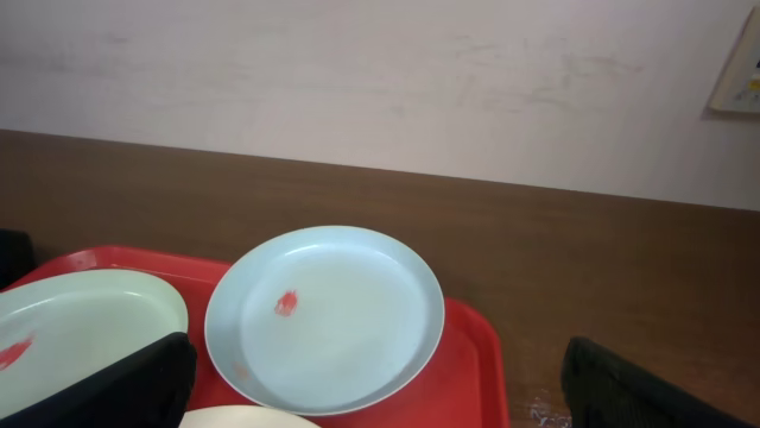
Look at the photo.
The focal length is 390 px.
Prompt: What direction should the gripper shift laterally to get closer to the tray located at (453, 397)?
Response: Right.

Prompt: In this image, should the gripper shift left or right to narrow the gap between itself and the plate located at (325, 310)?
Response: Left.

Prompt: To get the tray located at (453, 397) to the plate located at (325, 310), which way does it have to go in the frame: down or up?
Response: Up.

